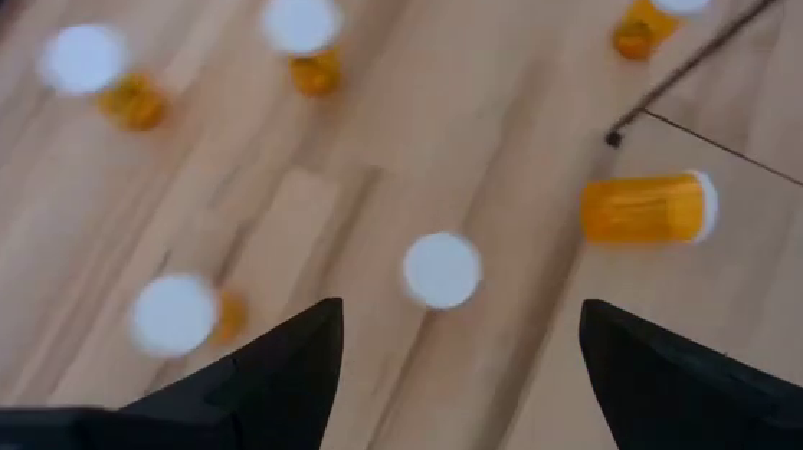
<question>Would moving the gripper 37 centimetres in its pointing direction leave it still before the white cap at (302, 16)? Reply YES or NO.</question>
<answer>NO</answer>
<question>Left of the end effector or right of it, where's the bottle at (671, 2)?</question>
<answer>right</answer>
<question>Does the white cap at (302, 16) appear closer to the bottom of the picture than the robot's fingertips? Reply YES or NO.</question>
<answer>NO</answer>
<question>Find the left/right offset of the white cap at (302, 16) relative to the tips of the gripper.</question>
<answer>left 91 millimetres</answer>
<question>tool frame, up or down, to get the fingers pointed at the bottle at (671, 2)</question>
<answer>up</answer>
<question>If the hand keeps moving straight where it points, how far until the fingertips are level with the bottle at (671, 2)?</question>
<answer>259 millimetres</answer>
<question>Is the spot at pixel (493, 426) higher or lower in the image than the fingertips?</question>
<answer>lower</answer>
